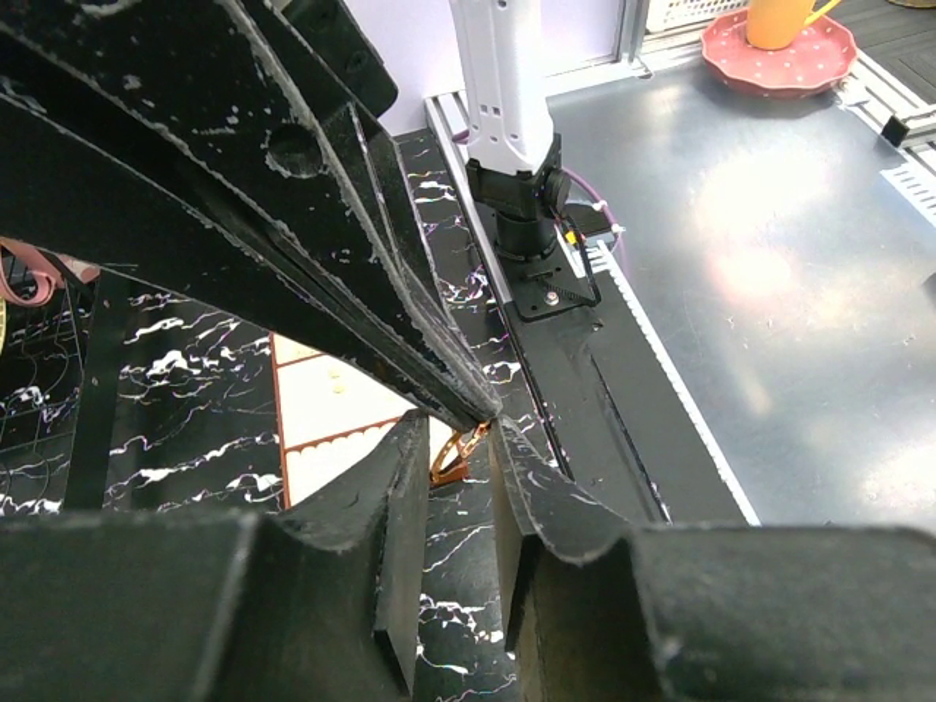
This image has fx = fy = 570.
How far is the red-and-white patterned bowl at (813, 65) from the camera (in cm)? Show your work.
Actual span ≈ 18.8 cm
Edges: (703, 48), (853, 62)
Span in pixels = √((853 - 703)² + (62 - 48)²) = 151 px
Distance from the camera = focal length × actual span / span in pixels = 570 × 18.8 / 151 = 71.0 cm
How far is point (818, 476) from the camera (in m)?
0.47
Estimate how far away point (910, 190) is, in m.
0.63
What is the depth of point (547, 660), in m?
0.07
